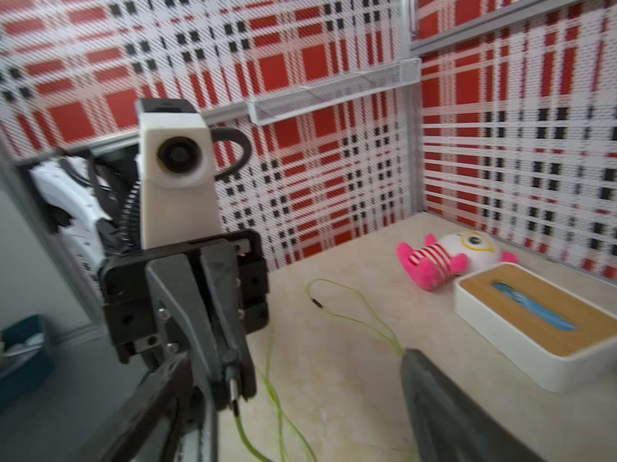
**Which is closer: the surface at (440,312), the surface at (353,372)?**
the surface at (353,372)

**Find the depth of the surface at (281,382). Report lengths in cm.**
44.5 cm

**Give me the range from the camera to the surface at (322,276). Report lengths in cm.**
68.9 cm

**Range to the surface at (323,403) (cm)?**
40.4 cm

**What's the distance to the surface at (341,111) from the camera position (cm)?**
75.7 cm

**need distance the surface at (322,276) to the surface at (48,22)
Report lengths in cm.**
77.6 cm

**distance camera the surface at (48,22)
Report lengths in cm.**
47.8 cm

